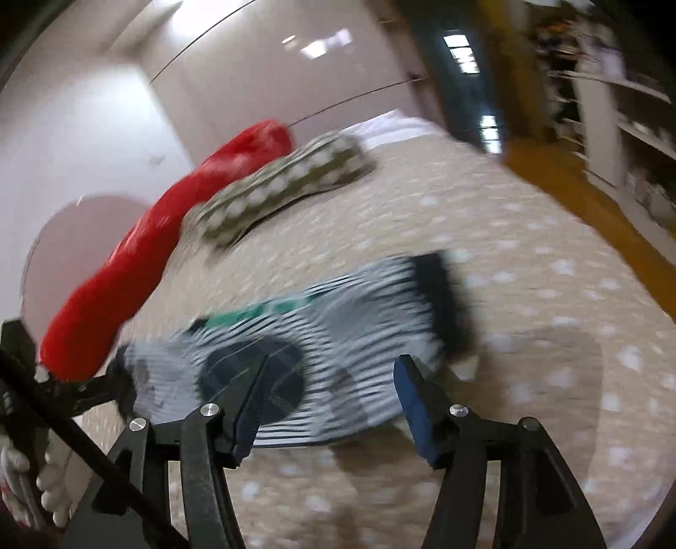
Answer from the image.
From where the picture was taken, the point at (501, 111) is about 193 cm away.
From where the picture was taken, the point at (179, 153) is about 200 cm away.
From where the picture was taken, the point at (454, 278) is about 19 cm away.
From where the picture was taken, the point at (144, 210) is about 154 cm away.
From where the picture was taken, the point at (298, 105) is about 173 cm away.
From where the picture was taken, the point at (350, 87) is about 159 cm away.
